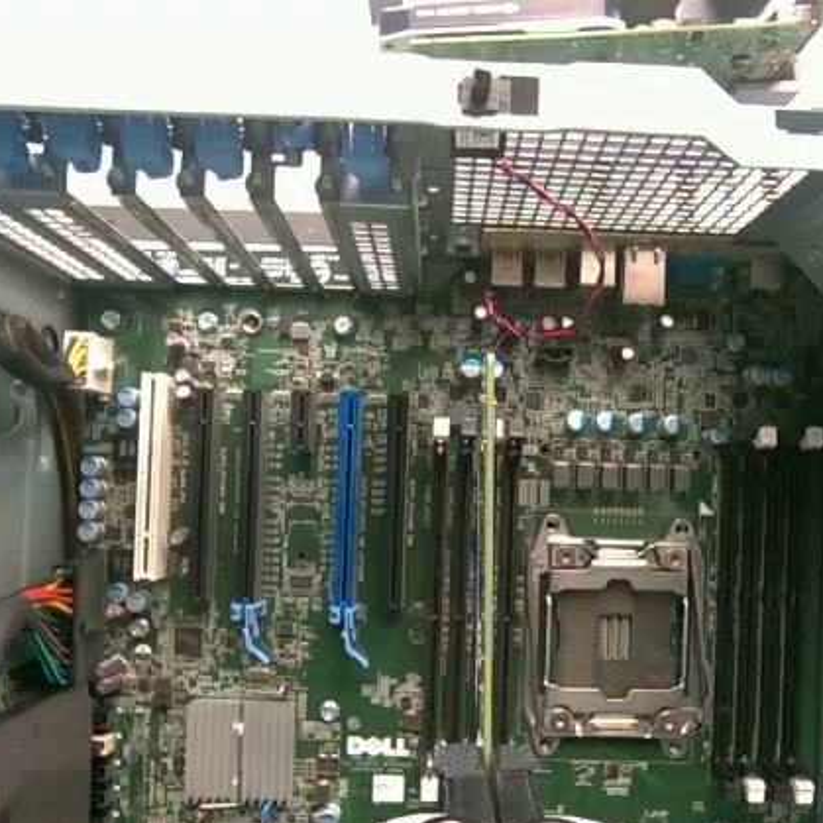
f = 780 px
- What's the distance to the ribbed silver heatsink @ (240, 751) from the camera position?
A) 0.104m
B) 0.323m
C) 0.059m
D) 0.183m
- B
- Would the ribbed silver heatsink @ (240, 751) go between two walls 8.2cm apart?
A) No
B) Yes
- B
